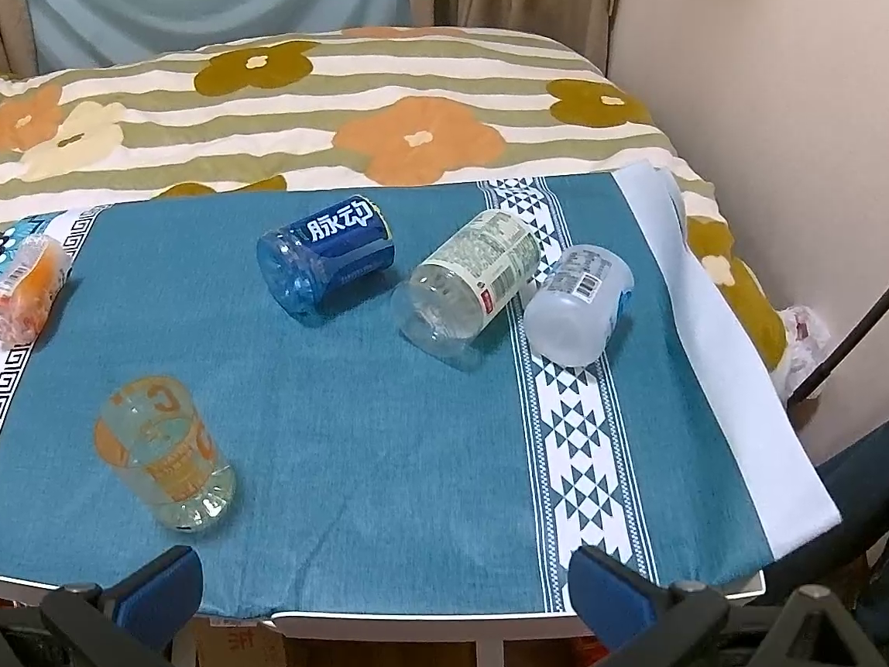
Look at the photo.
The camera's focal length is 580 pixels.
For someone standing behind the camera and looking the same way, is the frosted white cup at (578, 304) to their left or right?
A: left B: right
B
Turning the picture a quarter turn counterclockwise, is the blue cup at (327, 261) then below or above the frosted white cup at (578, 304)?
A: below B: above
A
